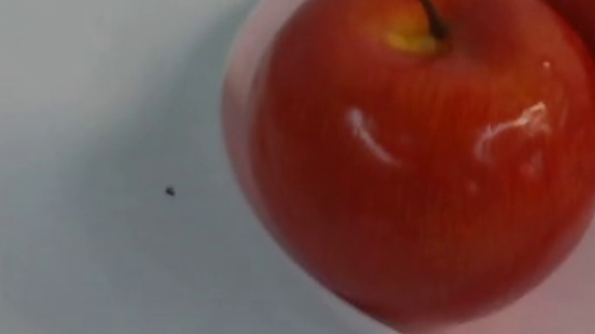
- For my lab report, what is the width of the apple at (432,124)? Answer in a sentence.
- The true width of the apple at (432,124) is 77 mm.
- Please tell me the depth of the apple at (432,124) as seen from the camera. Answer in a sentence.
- The depth of the apple at (432,124) is 201 mm.
